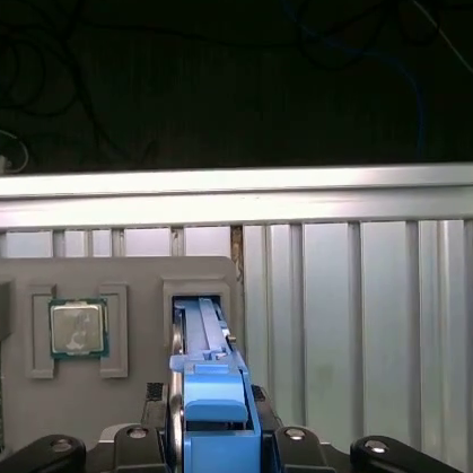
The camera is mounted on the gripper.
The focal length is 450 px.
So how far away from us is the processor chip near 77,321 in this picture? 28.0 cm
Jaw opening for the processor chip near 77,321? 3.4 cm
